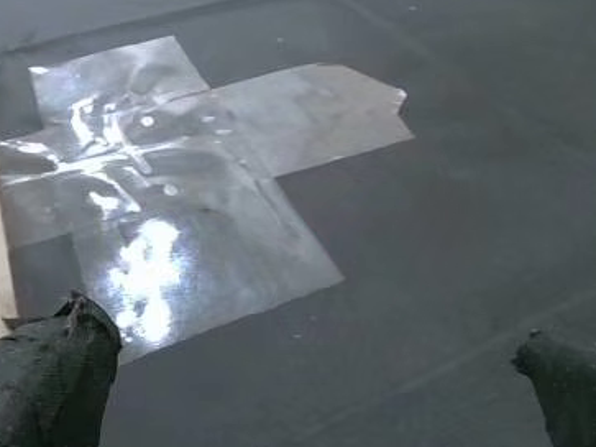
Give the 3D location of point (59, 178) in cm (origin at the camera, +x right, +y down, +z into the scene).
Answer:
(-7.2, -1.3, 20.1)

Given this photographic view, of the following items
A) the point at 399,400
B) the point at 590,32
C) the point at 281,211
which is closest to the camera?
the point at 399,400

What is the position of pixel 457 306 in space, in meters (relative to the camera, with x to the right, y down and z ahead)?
(0.038, 0.020, 0.161)

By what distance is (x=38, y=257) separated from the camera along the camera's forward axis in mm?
175

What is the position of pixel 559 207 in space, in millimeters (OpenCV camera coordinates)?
(72, -4, 188)

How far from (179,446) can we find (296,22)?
195 mm

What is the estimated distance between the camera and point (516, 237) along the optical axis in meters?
0.179

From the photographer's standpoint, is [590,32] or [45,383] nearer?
[45,383]

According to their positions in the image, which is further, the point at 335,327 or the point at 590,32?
the point at 590,32

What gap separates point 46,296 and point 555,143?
0.511ft

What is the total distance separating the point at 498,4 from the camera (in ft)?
0.939

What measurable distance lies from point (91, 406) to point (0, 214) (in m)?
0.122

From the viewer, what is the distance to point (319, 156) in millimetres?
206

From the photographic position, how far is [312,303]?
163 millimetres

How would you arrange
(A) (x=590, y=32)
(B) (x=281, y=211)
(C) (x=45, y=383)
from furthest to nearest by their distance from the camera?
(A) (x=590, y=32), (B) (x=281, y=211), (C) (x=45, y=383)

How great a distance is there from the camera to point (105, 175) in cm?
20.2

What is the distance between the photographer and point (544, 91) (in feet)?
0.766

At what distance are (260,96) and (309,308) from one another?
0.099 meters

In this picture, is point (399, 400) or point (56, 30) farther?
point (56, 30)

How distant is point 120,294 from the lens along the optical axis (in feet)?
0.542

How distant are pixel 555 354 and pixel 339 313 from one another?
0.069 metres

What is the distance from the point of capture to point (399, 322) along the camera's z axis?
6.20 inches

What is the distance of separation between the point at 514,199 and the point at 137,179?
0.110 metres
